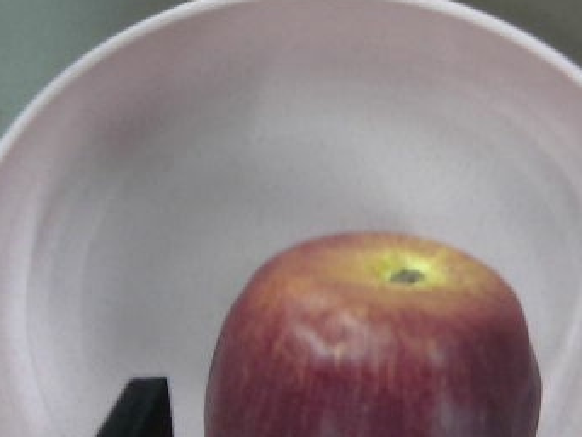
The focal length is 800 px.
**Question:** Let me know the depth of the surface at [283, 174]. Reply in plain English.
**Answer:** The surface at [283, 174] sits about 218mm away.

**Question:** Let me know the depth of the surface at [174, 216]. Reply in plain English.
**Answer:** The surface at [174, 216] sits about 224mm away.

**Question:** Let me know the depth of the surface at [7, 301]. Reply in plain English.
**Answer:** The surface at [7, 301] sits about 224mm away.

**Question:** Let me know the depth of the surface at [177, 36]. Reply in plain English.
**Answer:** The surface at [177, 36] sits about 190mm away.

